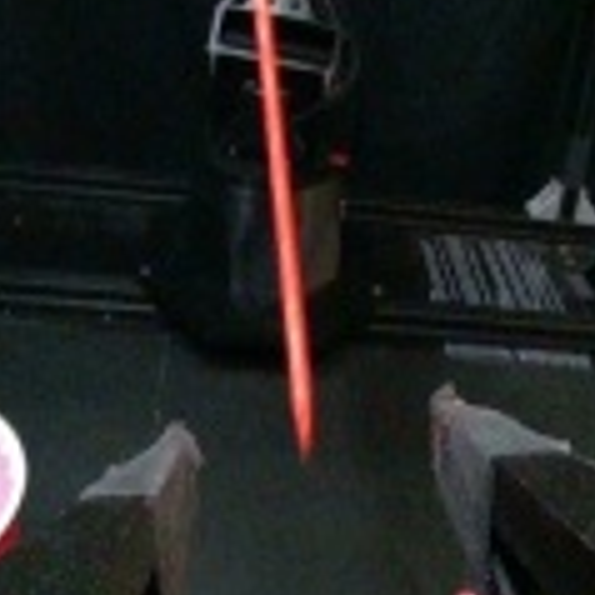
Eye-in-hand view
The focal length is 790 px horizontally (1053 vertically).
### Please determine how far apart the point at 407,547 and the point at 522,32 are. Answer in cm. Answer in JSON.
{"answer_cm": 37.9}

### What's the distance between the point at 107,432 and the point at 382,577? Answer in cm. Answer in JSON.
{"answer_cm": 20.2}

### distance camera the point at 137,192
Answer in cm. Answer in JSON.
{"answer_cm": 78.7}

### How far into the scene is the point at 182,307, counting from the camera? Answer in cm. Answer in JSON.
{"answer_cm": 62.2}

